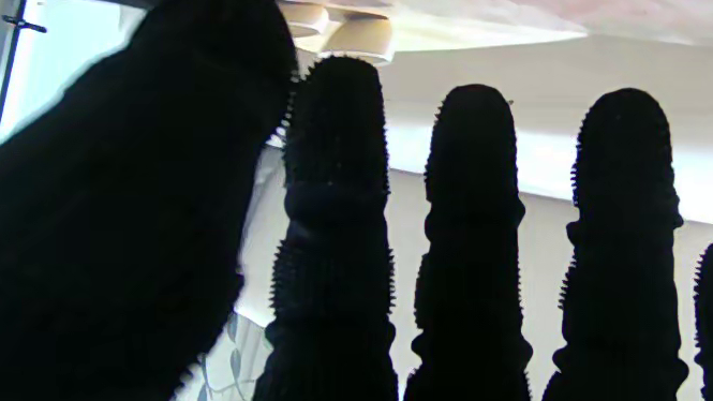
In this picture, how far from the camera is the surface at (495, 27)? about 51.4cm
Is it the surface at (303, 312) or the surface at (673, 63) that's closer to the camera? the surface at (303, 312)
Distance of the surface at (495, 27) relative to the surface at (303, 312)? about 45.4cm
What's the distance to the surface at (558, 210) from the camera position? about 47.2cm
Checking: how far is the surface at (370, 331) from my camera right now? about 12.2cm
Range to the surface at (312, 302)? about 12.1cm
